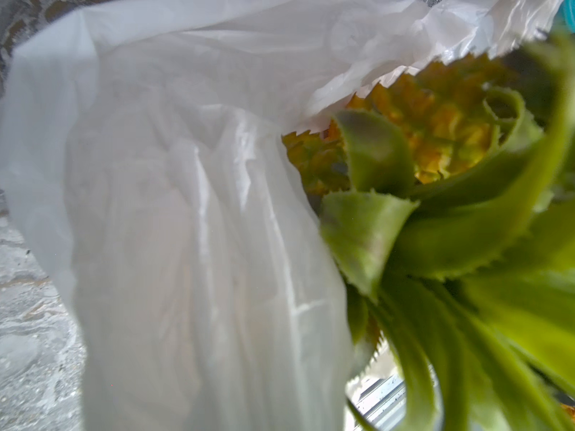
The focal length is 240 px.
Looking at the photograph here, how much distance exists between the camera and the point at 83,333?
163 millimetres

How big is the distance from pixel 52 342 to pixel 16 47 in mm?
166

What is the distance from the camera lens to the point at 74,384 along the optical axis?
0.171 metres

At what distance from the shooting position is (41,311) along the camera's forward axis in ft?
0.515

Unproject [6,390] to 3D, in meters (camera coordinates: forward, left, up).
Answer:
(0.156, 0.171, -0.100)

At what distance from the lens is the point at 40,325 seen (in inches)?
6.21

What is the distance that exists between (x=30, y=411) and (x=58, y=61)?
204 millimetres

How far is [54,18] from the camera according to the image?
136mm

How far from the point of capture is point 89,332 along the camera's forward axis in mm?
160

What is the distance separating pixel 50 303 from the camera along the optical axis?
0.519 feet

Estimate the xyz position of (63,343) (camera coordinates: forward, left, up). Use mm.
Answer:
(165, 146, -78)

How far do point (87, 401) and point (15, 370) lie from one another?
45 millimetres

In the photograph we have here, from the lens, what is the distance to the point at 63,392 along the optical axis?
0.554 feet

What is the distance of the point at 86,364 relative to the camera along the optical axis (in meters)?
0.165

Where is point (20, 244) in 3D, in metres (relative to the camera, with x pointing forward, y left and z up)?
(0.147, 0.159, -0.016)
